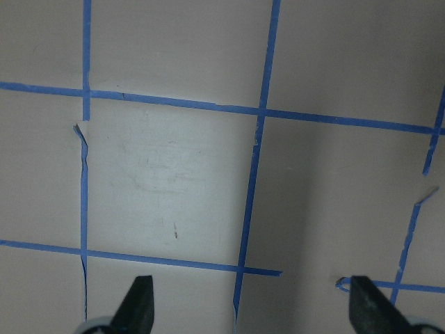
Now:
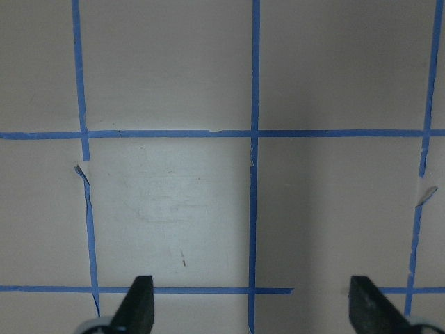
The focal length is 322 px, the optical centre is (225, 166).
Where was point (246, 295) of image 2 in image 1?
[234, 273]
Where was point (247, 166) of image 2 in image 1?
[251, 145]
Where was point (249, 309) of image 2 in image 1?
[235, 287]
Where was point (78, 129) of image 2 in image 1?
[81, 87]
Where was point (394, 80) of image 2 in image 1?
[412, 72]
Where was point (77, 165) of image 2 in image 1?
[76, 125]
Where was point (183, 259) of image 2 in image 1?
[175, 231]
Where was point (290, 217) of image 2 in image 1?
[287, 201]
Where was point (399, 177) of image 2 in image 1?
[402, 173]
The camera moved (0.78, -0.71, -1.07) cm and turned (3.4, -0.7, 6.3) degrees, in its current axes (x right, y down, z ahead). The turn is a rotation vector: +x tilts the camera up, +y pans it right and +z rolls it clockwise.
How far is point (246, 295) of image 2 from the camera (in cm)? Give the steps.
Same point in image 1: (234, 273)
Lens distortion: small
With the camera's turn undone = (234, 273) rotated by (-3.4, 0.7, -6.3) degrees = (251, 293)
Parallax in x = 251 - 246 = 5 px, too small to triangulate
Depth by eye ≈ 49.7 cm
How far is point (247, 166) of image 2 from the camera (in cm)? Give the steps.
Same point in image 1: (251, 145)
Lens distortion: small
With the camera's turn undone = (251, 145) rotated by (-3.4, 0.7, -6.3) degrees = (253, 161)
Parallax in x = 253 - 247 = 6 px, too small to triangulate
Depth by eye ≈ 46.3 cm
